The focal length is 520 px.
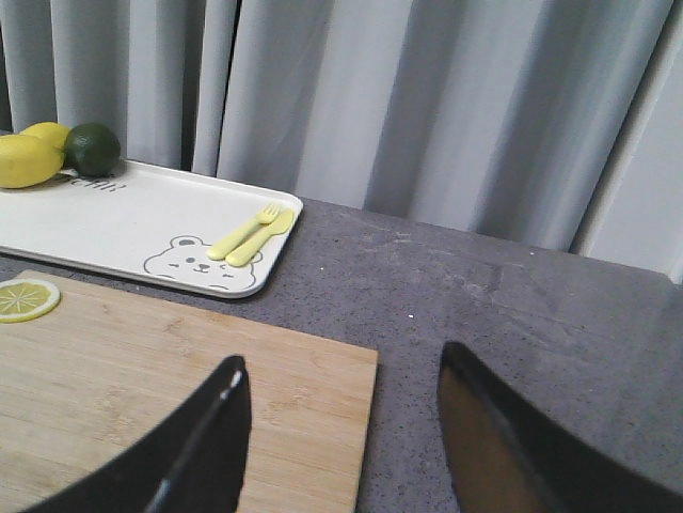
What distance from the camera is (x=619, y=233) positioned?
717 millimetres

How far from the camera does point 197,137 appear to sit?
2.504ft

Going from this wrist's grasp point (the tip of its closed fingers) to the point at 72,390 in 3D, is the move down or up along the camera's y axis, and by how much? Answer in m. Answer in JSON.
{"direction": "down", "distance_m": 0.068}

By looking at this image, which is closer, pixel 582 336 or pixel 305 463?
pixel 305 463

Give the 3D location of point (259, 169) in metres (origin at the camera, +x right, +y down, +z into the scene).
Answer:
(-0.118, -0.113, 0.794)

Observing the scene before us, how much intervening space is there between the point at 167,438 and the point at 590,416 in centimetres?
45.5

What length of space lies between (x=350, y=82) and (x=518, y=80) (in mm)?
217

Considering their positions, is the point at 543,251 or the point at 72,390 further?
the point at 543,251

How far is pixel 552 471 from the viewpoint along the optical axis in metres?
0.067

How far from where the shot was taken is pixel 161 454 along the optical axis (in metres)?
0.075

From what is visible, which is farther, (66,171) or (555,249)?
(555,249)

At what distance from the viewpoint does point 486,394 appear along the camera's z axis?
8.9 cm

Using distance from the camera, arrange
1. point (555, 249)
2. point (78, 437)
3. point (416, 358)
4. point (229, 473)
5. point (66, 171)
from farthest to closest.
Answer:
point (555, 249)
point (66, 171)
point (416, 358)
point (78, 437)
point (229, 473)

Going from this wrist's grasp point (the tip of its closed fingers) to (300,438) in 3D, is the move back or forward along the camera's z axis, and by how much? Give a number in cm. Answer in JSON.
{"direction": "forward", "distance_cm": 24.0}

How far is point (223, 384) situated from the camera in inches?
3.80

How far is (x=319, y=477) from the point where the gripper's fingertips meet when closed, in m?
0.245

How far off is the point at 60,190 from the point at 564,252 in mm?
670

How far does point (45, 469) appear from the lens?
1.012ft

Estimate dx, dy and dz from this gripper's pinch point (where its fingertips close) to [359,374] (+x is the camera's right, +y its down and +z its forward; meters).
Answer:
(0.014, 0.072, 0.304)

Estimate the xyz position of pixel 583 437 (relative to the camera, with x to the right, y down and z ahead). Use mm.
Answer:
(196, 154, 424)

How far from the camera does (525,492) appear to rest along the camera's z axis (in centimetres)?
6.5

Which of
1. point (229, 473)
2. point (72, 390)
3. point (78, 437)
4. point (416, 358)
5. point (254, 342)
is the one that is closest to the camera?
point (229, 473)

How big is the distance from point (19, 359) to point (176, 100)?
0.473 meters

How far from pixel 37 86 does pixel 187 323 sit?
57.5 centimetres

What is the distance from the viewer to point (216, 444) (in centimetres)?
8.4

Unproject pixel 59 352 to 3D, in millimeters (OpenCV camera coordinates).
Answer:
(-206, 80, 392)

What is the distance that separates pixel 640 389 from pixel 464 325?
0.167 meters
